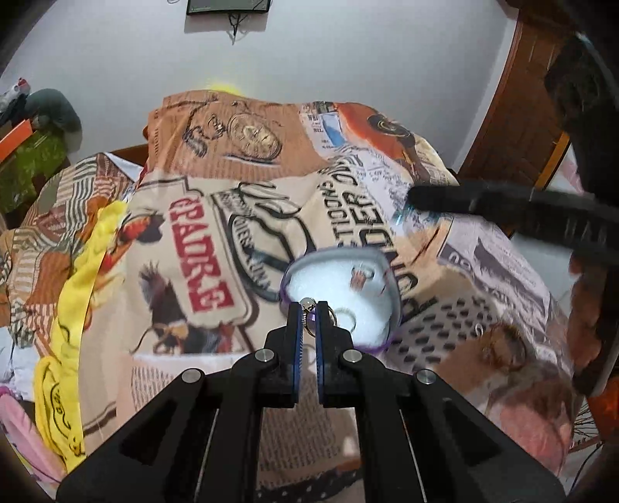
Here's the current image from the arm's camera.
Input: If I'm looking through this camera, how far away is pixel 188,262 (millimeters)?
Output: 193 millimeters
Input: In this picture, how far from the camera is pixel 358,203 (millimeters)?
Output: 305 millimeters
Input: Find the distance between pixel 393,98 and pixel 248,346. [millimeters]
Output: 1694 millimeters
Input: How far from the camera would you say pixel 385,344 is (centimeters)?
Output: 16.2 centimeters
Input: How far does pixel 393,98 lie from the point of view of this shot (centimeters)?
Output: 130.6 centimeters
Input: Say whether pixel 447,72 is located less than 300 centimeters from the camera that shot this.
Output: Yes
